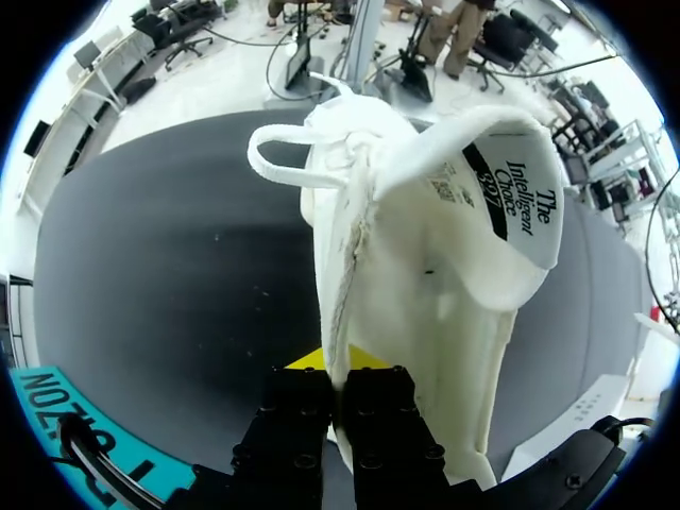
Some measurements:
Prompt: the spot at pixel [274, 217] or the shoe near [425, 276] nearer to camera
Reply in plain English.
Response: That's the shoe near [425, 276].

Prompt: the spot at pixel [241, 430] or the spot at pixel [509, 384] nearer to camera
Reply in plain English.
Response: That's the spot at pixel [241, 430].

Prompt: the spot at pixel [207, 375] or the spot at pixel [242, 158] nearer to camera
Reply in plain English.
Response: That's the spot at pixel [207, 375].

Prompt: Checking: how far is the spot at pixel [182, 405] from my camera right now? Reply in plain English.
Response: About 13.5 cm from the camera.

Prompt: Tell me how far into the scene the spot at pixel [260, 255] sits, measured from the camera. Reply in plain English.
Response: The spot at pixel [260, 255] sits about 16.8 cm away.

